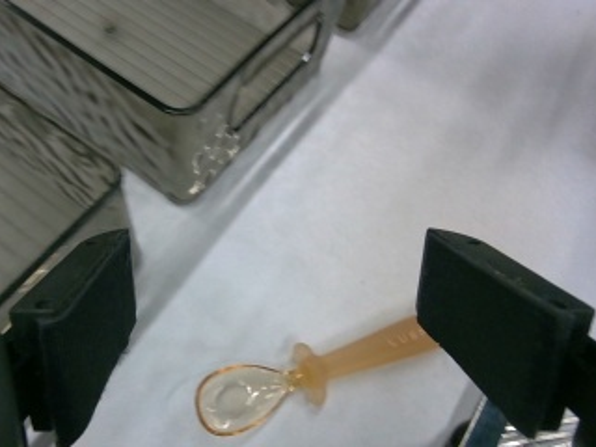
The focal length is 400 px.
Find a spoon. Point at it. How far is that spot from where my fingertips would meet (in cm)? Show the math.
Where the fingertips would meet: pixel (280, 247), depth ≈ 11.2 cm
Spoon: pixel (243, 393), depth ≈ 18.3 cm
Forward = object depth - fingertip depth = 18.3 - 11.2 = 7.1 cm
Right of the fingertips ≈ -1.0 cm
Down from the fingertips ≈ 7.1 cm
Straight-line distance = √(forward² + right² + down²) = √(7.1² + (-1.0)² + 7.1²) = 10.1 cm
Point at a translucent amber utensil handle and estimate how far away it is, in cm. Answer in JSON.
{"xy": [401, 339], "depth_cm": 18.6}
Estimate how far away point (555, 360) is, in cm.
6.5
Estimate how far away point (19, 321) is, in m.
0.065
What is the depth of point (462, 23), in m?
0.324
